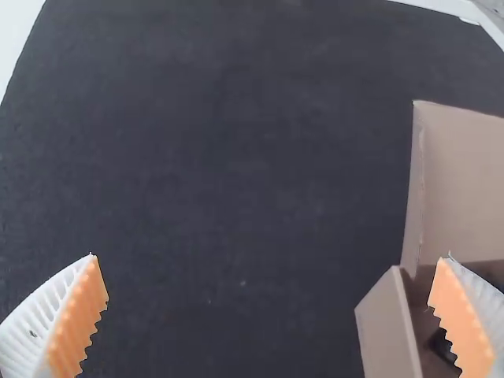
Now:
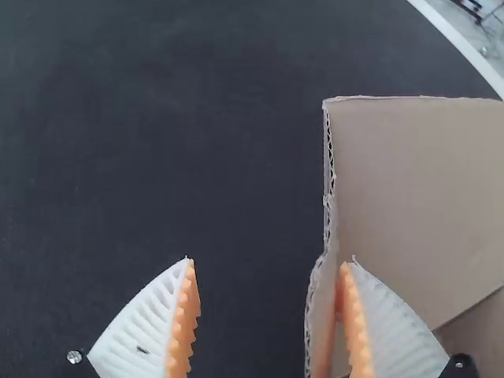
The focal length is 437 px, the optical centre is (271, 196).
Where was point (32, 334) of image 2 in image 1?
[205, 237]
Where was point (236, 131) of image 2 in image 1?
[362, 131]
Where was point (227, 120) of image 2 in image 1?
[356, 123]
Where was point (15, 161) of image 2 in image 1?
[198, 126]
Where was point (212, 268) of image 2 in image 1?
[338, 214]
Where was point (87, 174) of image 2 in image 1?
[256, 142]
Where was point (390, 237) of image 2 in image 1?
[449, 186]
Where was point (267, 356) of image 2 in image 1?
[367, 274]
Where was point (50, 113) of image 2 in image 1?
[225, 98]
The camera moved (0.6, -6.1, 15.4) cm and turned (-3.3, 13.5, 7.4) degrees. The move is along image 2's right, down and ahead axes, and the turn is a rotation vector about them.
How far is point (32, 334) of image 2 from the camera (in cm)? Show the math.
In image 1: (205, 237)
Lens distortion: too large to triangulate
Depth ≈ 23.0 cm
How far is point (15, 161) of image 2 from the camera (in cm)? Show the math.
In image 1: (198, 126)
Lens distortion: too large to triangulate
Depth ≈ 30.2 cm
